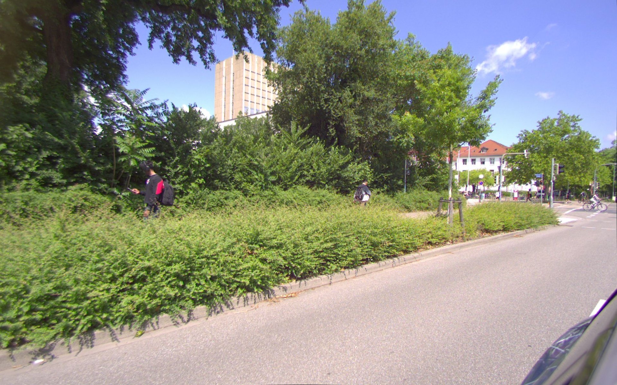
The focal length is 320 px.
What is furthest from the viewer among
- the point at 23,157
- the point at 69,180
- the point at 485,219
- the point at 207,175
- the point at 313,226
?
the point at 207,175

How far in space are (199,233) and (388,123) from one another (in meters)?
14.2

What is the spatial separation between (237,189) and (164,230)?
25.3ft

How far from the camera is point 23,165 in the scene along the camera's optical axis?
26.1ft

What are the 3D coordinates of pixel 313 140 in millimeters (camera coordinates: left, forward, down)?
(-459, 16891, -2481)

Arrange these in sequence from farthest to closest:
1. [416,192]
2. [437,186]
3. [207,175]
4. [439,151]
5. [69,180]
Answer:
1. [437,186]
2. [439,151]
3. [416,192]
4. [207,175]
5. [69,180]

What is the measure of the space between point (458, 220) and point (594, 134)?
4583cm

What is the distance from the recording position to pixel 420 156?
22.1 metres

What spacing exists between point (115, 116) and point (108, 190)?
8.40ft

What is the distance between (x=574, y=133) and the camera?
151ft

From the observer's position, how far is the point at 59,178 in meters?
8.50

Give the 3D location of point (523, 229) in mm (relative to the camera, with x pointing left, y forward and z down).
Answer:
(-8269, 12023, 1475)

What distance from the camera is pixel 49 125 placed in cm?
1026

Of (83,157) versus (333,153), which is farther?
(333,153)

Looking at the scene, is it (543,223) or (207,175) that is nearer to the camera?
(207,175)

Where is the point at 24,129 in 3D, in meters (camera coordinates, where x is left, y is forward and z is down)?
(8.09, 9.23, -1.65)

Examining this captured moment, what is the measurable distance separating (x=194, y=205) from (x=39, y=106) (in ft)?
18.5

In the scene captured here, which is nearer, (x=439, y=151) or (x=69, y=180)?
(x=69, y=180)

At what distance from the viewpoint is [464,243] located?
8.42 m

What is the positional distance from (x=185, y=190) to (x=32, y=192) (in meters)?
3.83

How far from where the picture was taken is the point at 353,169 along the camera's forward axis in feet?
54.6

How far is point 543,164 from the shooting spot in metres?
42.2

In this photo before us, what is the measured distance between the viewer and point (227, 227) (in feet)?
17.2
